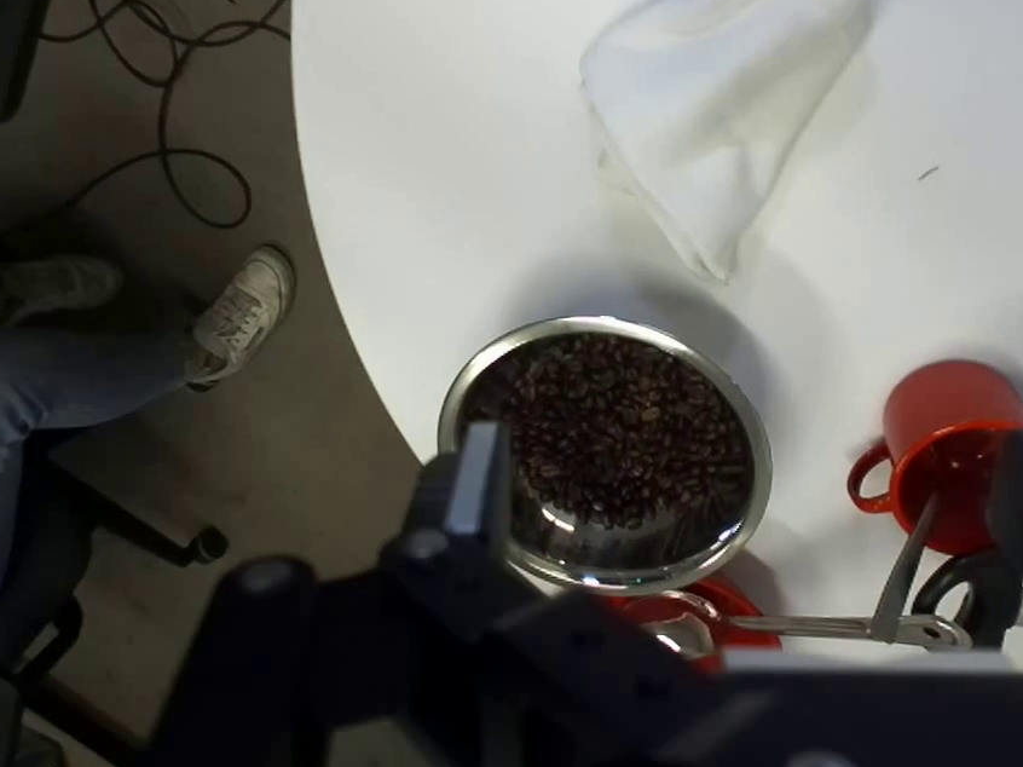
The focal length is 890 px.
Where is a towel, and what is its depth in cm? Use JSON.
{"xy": [711, 68], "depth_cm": 45.7}
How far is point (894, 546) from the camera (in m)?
0.627
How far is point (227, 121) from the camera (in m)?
1.463
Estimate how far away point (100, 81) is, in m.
1.461
